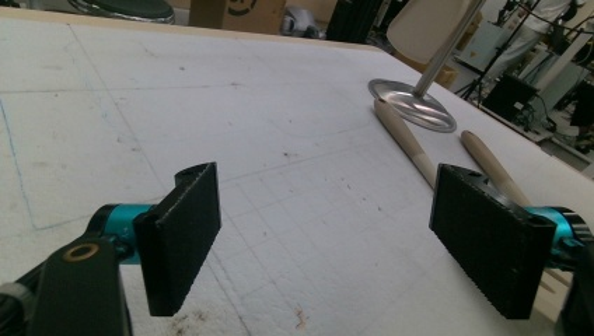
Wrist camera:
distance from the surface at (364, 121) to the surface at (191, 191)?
Around 31.4 centimetres.
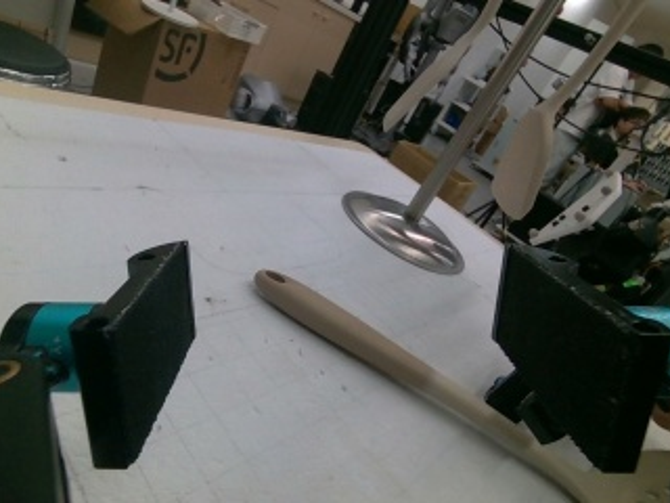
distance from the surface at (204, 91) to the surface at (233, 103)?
Around 60.1 centimetres.
